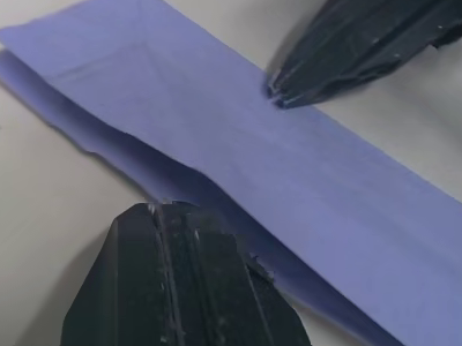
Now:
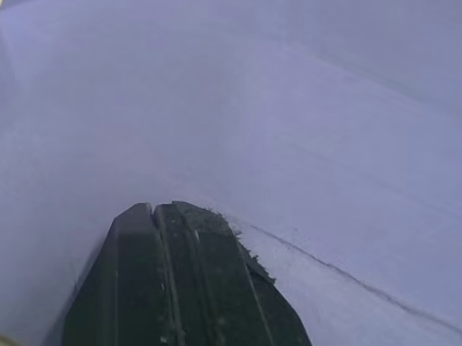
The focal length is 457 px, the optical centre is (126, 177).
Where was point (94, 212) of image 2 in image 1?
[232, 105]
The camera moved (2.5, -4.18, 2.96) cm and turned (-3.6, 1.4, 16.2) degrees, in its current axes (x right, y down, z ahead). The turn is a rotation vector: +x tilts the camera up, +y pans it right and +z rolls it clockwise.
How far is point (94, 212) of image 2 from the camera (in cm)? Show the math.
Same point in image 1: (232, 105)
Lens distortion: small
Corrected for the turn = (232, 105) rotated by (3.6, -1.4, -16.2) degrees = (193, 50)
Parallax in y = 50 - 212 = -162 px
Pixels from centre = 50 - 177 = -127 px
Depth = (focal length * move down - pixels from centre * move ahead) / parallax = (457 * (-4.18) - (-127) * 2.96) / (-162) = (-1910.26 - (-375.92)) / (-162) = -1534.34 / (-162) = 9.5 cm
